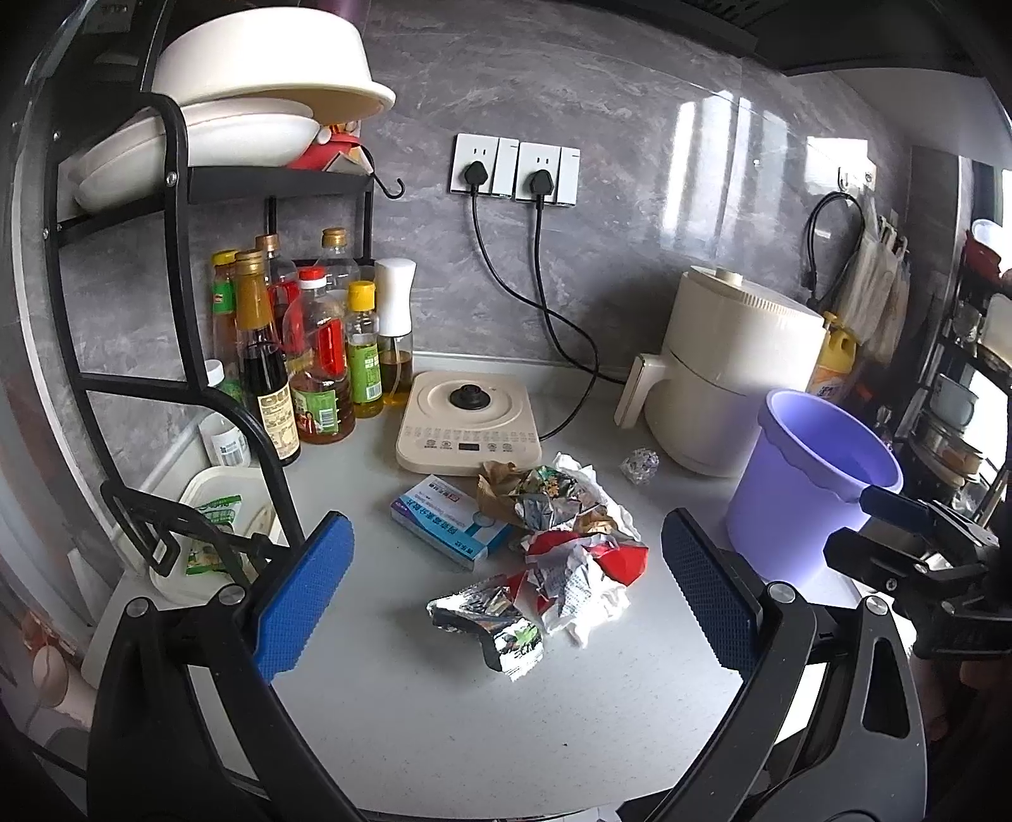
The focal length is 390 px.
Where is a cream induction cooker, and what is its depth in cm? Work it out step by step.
Location: (468, 421)
Edges: (401, 421), (536, 427)
Span in pixels = √((536 − 401)² + (427 − 421)²) = 135 px
Real span ≈ 17.3 cm
Distance = focal length × real span ÷ span in pixels = 390 × 17.3 ÷ 135 = 50.0 cm
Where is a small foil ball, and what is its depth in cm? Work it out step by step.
Location: (641, 466)
Edges: (627, 479), (655, 452)
Span in pixels = √((655 − 627)² + (479 − 452)²) = 39 px
Real span ≈ 4.7 cm
Distance = focal length × real span ÷ span in pixels = 390 × 4.7 ÷ 39 = 47.0 cm
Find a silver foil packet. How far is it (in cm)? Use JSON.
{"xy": [494, 623], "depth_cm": 24.2}
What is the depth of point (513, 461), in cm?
43.8
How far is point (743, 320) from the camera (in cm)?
38.0
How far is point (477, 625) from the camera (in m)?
0.24
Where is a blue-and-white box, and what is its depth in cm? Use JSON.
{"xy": [450, 522], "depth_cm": 35.6}
